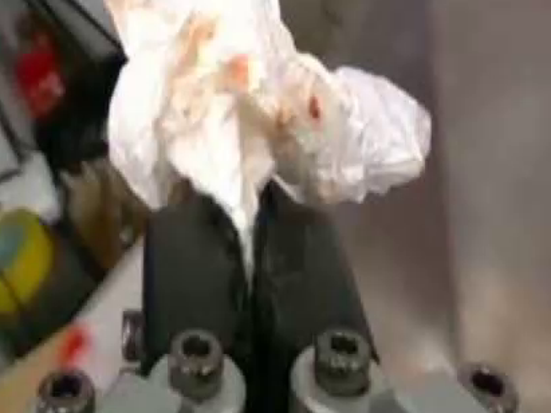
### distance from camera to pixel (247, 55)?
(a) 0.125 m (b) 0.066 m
a

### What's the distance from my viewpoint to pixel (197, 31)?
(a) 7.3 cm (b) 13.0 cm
b

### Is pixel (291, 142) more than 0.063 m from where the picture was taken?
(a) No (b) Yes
b

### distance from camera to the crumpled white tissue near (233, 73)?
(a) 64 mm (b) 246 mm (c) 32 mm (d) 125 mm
d

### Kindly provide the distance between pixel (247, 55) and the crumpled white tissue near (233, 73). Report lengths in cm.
0.4 cm

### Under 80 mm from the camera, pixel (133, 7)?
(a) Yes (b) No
b

